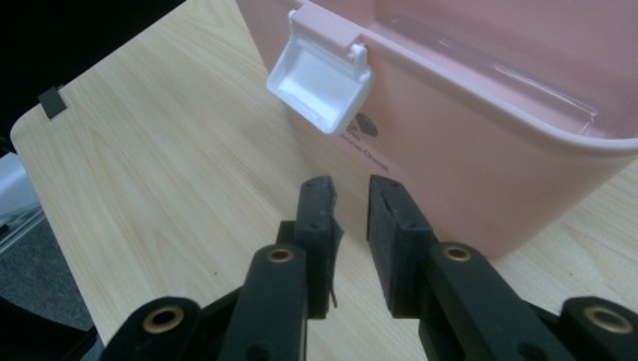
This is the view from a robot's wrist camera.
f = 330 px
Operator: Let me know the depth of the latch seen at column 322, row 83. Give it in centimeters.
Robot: Approximately 13.9cm.
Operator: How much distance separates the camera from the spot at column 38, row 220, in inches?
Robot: Looks like 42.9in.
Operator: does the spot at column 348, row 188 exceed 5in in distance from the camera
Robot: yes
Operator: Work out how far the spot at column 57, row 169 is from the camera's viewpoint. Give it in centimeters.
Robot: It's 30.2cm away.
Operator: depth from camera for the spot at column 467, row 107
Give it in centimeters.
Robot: 8.3cm or so.
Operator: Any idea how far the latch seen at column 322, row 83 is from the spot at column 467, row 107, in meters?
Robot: Roughly 0.070m.
